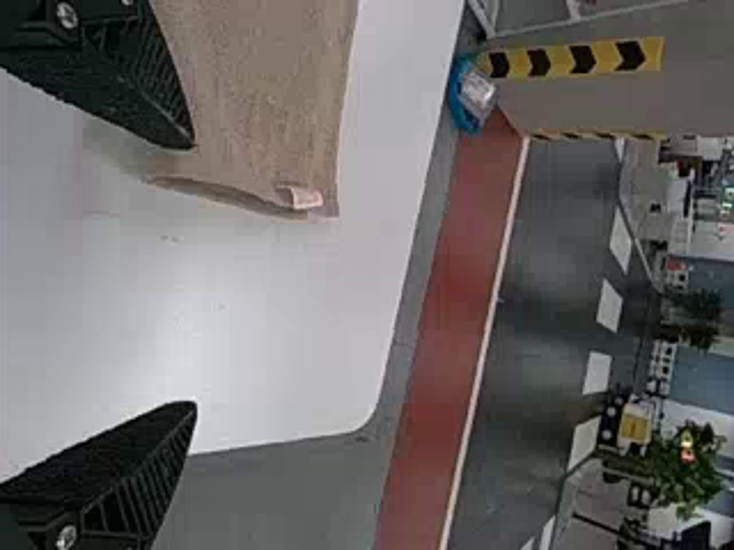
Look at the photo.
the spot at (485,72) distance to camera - 232.2 cm
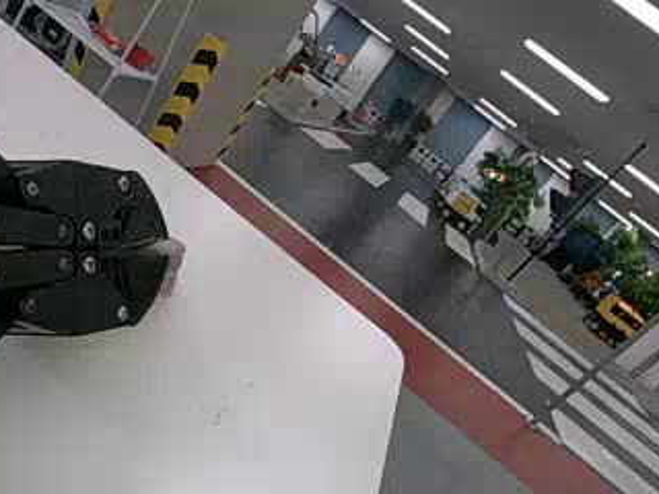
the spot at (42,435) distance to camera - 23.8 cm
